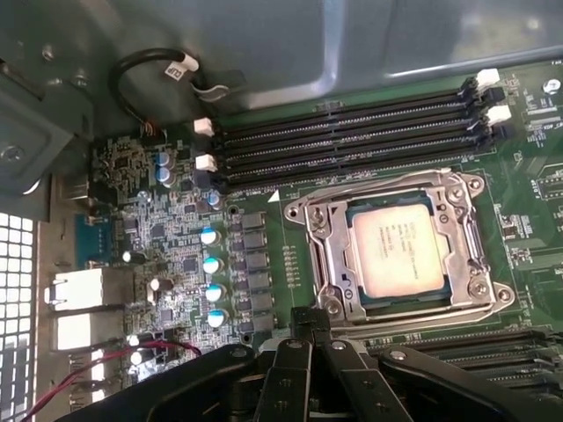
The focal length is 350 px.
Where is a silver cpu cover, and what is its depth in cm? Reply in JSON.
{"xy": [391, 251], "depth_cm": 16.7}
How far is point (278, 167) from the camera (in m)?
0.189
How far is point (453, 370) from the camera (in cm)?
9.5
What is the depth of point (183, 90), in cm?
17.5
